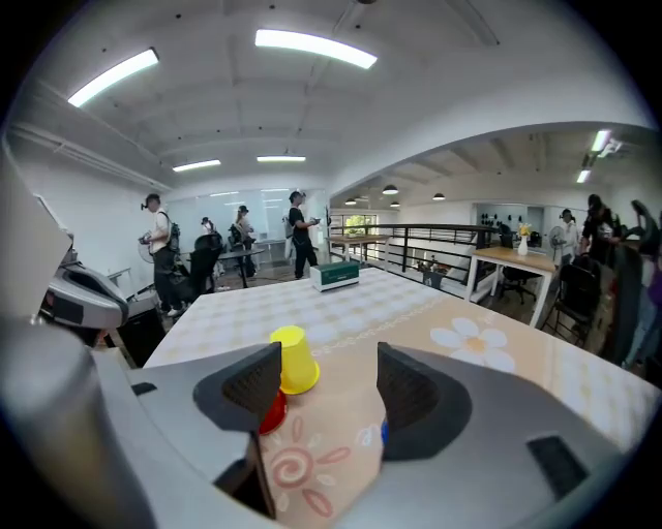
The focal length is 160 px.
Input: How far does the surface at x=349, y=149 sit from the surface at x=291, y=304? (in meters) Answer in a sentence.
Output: Measured in 3D, the distance from the surface at x=291, y=304 to the surface at x=349, y=149 is 4.37 meters.
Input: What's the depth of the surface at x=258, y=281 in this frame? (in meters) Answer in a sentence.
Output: From the lens, the surface at x=258, y=281 is about 3.01 meters away.
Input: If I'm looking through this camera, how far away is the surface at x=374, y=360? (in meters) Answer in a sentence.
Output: As far as I can tell, the surface at x=374, y=360 is 0.23 meters from the camera.
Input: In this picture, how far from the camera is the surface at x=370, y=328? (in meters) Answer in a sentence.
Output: As far as I can tell, the surface at x=370, y=328 is 0.31 meters from the camera.
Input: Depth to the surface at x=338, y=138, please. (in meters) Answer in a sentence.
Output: Seen from the camera, the surface at x=338, y=138 lies at a depth of 3.51 meters.
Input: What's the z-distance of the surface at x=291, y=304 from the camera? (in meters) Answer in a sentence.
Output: Along the camera's viewing axis, the surface at x=291, y=304 is 0.44 meters out.
